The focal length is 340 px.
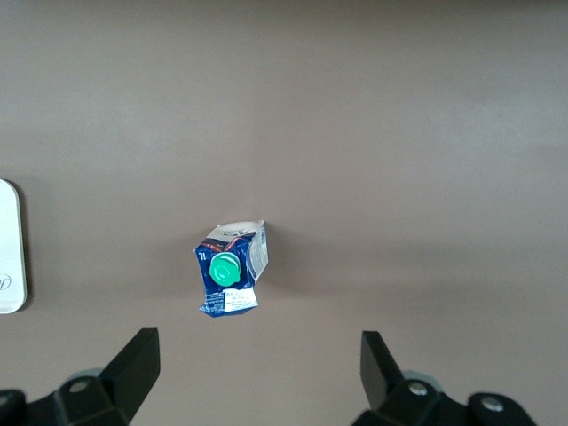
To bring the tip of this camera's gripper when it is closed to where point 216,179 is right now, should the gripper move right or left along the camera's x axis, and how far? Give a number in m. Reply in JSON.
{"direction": "left", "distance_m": 0.099}

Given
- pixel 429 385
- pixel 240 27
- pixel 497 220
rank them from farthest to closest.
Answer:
1. pixel 497 220
2. pixel 240 27
3. pixel 429 385

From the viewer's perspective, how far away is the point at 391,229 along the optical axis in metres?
0.55

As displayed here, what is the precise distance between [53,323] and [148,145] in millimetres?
340

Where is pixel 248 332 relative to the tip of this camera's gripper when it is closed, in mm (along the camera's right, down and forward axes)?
(-53, 137, 406)

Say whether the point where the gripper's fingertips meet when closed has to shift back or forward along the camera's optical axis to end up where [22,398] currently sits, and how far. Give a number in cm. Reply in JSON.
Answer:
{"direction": "back", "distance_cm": 4.7}

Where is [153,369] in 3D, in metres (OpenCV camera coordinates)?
(-0.056, 0.065, 0.143)

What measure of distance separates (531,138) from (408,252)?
260 mm

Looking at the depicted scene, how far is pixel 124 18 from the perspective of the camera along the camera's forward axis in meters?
0.51

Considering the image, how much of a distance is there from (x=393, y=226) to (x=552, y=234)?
26.0cm

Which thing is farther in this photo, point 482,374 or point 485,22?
point 482,374

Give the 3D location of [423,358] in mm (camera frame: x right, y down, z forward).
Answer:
(232, 243, 576)

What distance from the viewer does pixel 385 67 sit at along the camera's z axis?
0.52 m

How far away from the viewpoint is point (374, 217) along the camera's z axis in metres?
0.55

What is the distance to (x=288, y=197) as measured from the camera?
543mm

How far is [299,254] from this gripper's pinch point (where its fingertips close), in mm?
392

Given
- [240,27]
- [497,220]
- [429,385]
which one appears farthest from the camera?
[497,220]

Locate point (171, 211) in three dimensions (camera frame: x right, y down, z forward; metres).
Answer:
(-0.182, -0.004, 0.545)

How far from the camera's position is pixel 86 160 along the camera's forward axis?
535 mm

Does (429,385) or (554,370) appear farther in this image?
(554,370)

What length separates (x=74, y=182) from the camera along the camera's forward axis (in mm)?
539

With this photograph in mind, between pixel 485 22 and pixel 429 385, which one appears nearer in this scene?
pixel 429 385

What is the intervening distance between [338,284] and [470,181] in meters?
0.27

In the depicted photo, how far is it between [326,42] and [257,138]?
176 mm

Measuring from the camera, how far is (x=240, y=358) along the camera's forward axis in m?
0.58

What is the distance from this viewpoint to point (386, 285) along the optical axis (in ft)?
1.84

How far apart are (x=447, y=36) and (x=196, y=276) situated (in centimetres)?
53.9
